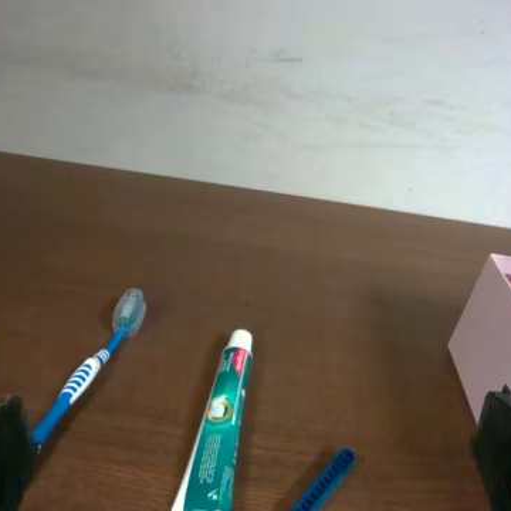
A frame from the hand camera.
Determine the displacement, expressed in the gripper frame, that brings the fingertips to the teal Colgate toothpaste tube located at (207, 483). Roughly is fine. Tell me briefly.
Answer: I'd say 3 cm left, 14 cm down and 10 cm forward.
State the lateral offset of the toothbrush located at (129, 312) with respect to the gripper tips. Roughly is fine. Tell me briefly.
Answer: Something like 10 cm left.
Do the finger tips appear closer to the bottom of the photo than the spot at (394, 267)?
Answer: Yes.
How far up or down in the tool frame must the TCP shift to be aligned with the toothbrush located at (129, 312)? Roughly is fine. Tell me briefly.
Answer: It's 12 cm down.
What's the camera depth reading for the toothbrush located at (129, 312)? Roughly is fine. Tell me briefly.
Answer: Approximately 35 cm.
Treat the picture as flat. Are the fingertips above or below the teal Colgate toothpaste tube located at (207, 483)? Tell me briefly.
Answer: In the picture, the fingertips are above the teal Colgate toothpaste tube located at (207, 483).
